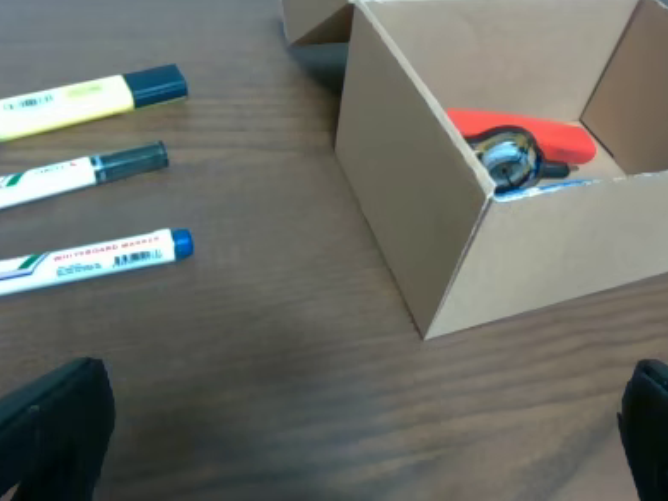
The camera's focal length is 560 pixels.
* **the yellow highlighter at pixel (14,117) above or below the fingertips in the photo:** Above.
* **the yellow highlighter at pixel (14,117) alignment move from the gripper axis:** Left: 18.9 cm, then down: 2.2 cm.
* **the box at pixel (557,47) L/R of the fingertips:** Right.
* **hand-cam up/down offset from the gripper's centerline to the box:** Up: 0.4 cm.
